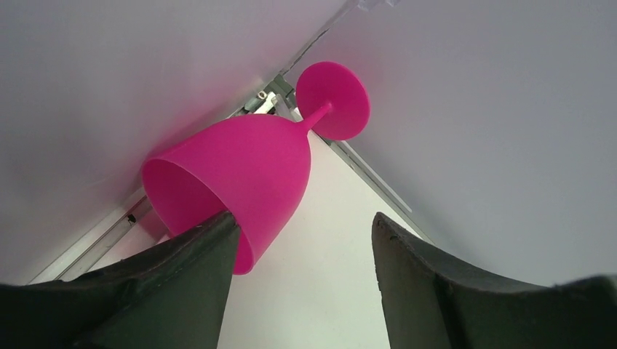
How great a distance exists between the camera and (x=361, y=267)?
0.958 feet

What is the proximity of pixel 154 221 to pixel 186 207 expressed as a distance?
0.04 meters

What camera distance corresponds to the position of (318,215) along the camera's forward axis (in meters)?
0.28

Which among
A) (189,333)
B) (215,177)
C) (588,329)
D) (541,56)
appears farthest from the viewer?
(541,56)

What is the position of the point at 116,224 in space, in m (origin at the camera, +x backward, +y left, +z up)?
(-0.222, 0.139, -0.033)

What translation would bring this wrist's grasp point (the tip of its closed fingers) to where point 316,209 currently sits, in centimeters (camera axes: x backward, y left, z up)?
(-13.8, -0.8, -1.1)

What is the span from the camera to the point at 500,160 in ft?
0.96

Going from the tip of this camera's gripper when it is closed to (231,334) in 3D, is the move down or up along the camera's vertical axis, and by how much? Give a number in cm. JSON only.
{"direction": "down", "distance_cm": 8.5}

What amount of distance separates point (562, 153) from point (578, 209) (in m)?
0.07

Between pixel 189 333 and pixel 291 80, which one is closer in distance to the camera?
pixel 189 333

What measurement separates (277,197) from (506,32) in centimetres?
20.3

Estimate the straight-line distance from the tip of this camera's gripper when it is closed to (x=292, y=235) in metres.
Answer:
0.12

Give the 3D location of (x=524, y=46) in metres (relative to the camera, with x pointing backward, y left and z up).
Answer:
(-0.227, -0.154, 0.096)

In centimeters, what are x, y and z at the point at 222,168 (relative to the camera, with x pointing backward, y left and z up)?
(-16.4, 4.7, 0.5)

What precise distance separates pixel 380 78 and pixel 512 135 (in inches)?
4.95

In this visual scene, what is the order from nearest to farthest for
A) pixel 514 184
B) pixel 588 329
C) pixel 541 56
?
pixel 588 329 → pixel 541 56 → pixel 514 184

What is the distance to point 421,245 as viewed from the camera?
99 millimetres

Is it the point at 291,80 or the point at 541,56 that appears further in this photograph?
the point at 291,80

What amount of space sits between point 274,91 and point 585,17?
253mm

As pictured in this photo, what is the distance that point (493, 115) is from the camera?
10.59 inches

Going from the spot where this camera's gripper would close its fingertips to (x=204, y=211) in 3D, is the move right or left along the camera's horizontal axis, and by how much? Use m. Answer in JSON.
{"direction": "left", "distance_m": 0.069}

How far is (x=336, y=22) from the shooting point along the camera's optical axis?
10.62 inches

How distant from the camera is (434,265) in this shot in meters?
0.08

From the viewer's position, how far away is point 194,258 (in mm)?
95

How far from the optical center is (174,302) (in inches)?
3.26

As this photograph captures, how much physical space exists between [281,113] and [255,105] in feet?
0.09

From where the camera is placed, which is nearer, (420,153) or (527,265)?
(420,153)
